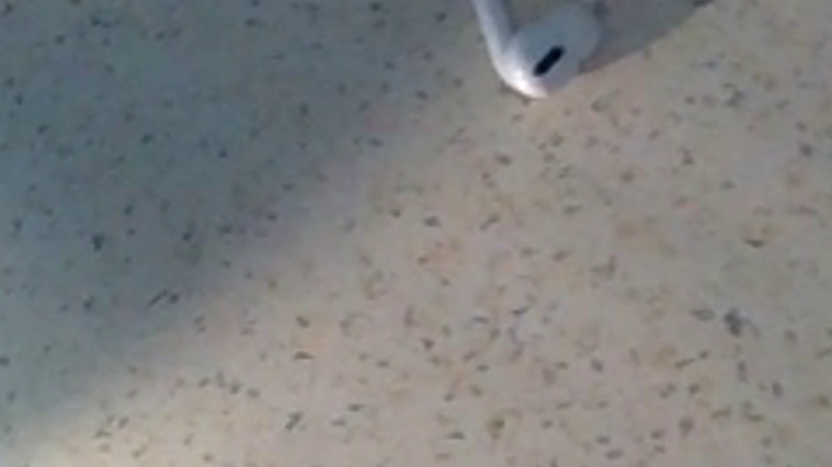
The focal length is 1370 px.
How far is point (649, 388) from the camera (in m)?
0.266
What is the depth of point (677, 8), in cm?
28.6
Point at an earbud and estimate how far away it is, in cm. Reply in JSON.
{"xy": [541, 57], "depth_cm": 28.3}
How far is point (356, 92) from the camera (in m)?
0.321
